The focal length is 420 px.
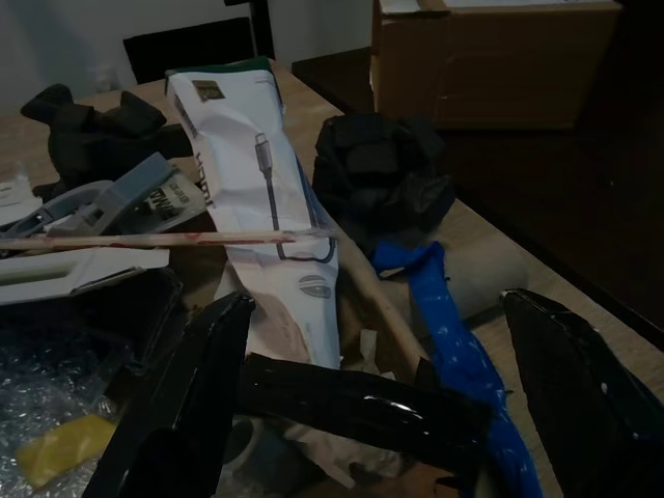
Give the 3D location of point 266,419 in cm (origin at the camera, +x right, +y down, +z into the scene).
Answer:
(-2.9, 6.9, 16.2)

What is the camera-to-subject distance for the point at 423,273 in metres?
0.21

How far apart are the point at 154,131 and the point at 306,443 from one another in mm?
220

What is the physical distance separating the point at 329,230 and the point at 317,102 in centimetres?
29.3

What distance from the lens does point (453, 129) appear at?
0.43 metres

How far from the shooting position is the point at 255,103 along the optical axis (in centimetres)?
23.2

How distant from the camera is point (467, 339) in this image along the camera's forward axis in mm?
170

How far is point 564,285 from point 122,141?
0.29m

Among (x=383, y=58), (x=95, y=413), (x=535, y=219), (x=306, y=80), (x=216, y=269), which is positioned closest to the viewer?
(x=95, y=413)

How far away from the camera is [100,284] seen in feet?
0.54

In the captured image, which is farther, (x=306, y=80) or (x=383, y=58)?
(x=306, y=80)

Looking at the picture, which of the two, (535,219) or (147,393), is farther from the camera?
(535,219)

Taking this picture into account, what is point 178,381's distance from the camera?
0.229 feet

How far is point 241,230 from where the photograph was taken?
8.12 inches

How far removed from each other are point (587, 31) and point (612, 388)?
0.41 m

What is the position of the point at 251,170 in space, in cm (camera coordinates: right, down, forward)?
(-4.6, -3.8, 21.7)

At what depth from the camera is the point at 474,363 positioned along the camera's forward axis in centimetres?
16.1

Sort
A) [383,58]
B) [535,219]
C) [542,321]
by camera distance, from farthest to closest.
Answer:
[383,58]
[535,219]
[542,321]

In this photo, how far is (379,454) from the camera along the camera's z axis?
6.20 inches

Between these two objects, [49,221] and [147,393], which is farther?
[49,221]

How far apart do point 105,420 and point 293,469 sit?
0.248 feet

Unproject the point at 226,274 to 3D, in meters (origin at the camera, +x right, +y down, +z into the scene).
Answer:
(-0.064, 0.017, 0.234)

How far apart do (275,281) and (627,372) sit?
129 mm
